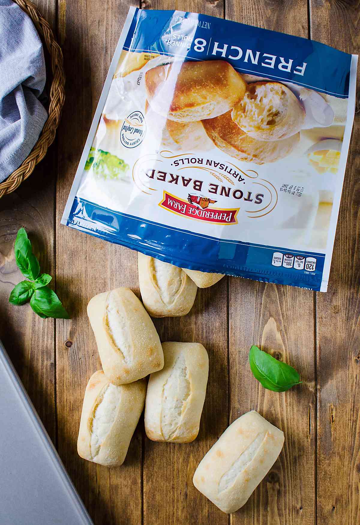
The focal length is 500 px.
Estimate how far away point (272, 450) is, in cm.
44.2
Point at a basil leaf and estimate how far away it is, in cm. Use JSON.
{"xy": [25, 256], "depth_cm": 45.9}
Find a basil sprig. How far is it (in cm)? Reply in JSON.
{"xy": [34, 283], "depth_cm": 46.6}
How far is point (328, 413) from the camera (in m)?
0.476
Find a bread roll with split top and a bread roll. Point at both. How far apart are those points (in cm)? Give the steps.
Bread roll with split top: pixel (177, 394), depth ≈ 44.1 cm
Bread roll: pixel (238, 462), depth ≈ 43.8 cm
Offset across the image ≈ 8.1 cm
Depth offset = 44.1 − 43.8 = 0.3 cm
Distance = √(offset across the image² + depth offset²) = √(8.1² + 0.3²) = 8.1 cm
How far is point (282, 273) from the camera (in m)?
0.439
